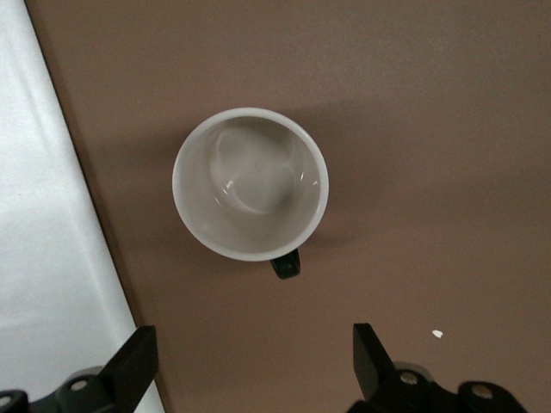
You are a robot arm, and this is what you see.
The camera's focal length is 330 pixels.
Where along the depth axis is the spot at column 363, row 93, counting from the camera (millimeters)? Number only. 263
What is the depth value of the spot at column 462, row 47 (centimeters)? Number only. 25.2
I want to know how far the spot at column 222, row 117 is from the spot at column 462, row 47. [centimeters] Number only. 19.1
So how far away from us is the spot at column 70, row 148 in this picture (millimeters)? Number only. 282
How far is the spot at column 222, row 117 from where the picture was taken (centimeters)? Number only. 22.4
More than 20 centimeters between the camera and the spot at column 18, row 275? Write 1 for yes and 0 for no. 1
